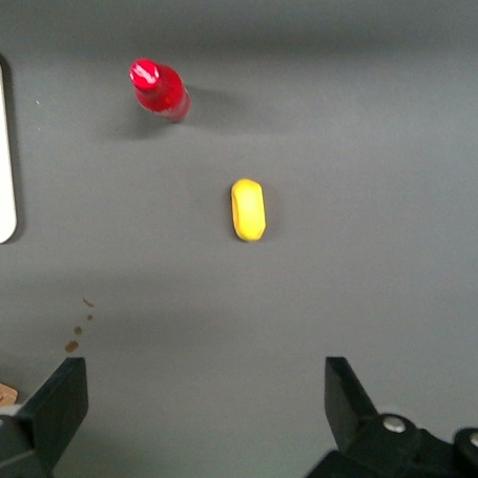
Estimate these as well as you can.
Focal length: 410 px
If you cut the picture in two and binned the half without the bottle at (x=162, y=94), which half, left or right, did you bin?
Right.
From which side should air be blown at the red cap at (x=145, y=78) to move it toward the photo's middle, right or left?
Left.
